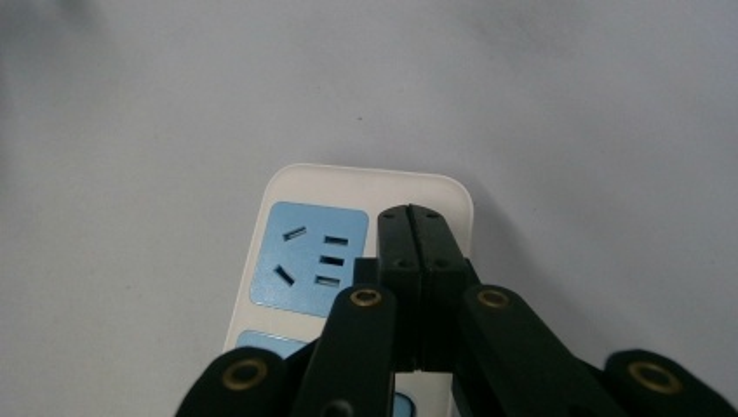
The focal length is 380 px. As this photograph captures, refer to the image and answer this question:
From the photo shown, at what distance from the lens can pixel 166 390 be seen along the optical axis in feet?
0.486

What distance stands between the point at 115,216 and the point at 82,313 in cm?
4.6

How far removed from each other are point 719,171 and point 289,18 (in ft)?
0.628

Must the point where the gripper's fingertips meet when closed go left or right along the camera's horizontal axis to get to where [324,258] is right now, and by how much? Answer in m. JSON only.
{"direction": "left", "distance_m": 0.022}

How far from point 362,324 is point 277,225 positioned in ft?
0.232

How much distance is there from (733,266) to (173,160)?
0.728 ft

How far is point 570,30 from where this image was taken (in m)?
0.154

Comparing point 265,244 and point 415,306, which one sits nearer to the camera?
point 415,306

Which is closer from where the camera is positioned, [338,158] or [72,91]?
[338,158]

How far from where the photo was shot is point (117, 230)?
0.584 feet

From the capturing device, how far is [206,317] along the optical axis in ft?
0.504

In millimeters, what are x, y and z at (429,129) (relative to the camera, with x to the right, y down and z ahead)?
(25, -32, 155)

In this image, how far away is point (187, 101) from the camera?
192mm

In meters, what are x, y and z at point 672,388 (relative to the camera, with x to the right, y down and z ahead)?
(0.041, 0.024, 0.050)

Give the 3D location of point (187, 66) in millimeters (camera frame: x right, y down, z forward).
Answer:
(-96, -75, 200)

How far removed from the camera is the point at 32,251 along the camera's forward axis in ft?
0.612

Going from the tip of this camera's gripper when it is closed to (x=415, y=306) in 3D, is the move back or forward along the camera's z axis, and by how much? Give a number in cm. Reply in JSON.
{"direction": "back", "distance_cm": 3.8}

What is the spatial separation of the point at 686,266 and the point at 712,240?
12 mm

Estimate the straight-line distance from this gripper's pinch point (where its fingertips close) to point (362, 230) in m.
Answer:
0.012

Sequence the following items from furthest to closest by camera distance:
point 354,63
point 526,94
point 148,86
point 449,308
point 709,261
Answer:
point 148,86 > point 354,63 > point 526,94 > point 709,261 > point 449,308

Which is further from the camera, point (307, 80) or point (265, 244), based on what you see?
point (307, 80)

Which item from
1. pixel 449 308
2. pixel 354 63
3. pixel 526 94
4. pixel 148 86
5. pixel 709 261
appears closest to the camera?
pixel 449 308

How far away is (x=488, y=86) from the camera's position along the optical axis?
0.509 ft

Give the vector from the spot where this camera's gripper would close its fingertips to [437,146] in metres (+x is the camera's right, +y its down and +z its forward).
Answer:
(0.019, -0.031, 0.040)

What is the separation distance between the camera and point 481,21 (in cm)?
16.5

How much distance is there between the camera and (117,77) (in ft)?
0.691

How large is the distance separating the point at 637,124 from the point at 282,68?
15.2cm
